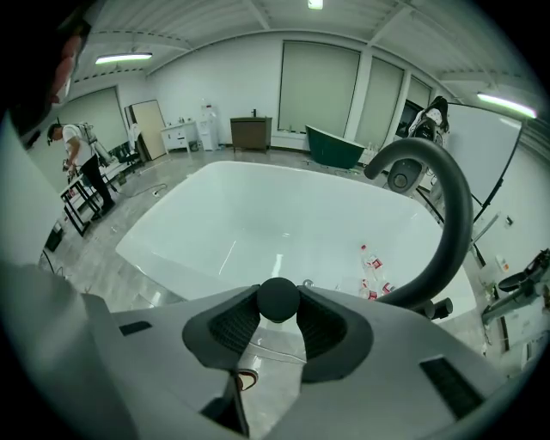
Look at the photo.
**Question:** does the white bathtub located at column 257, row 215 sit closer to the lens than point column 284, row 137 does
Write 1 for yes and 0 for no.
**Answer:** 1

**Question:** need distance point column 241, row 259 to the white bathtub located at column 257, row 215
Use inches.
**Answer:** 13.3

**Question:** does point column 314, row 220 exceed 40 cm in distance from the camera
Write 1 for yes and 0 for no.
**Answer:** 1

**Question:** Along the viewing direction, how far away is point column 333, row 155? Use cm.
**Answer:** 300.2

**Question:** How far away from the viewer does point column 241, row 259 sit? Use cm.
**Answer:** 85.0

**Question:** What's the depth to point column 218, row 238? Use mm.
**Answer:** 903

